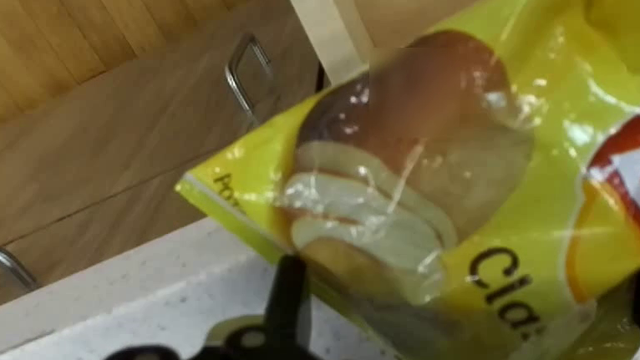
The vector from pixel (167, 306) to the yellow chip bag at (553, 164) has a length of 116mm.
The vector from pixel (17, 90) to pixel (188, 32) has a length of 336mm.
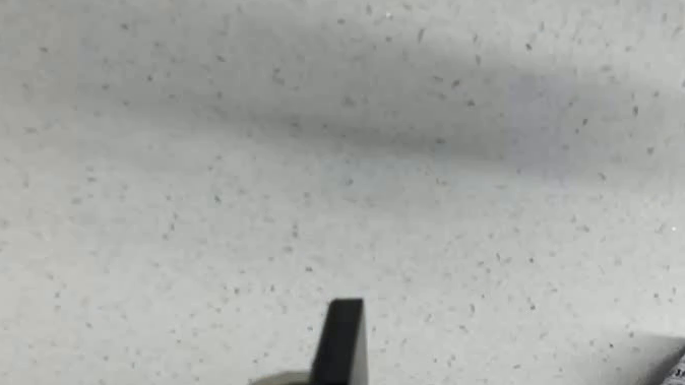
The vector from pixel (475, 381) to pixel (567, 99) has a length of 138mm.
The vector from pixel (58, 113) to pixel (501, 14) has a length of 139mm.
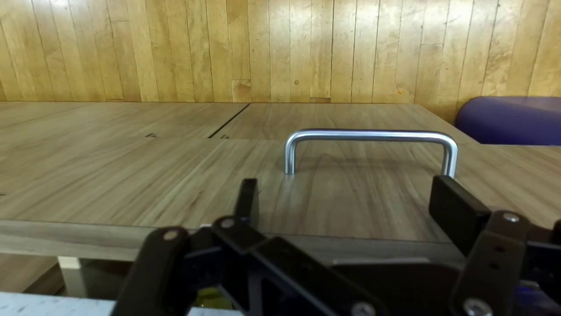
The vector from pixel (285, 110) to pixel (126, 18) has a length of 547mm.
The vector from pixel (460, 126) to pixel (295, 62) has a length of 473mm.
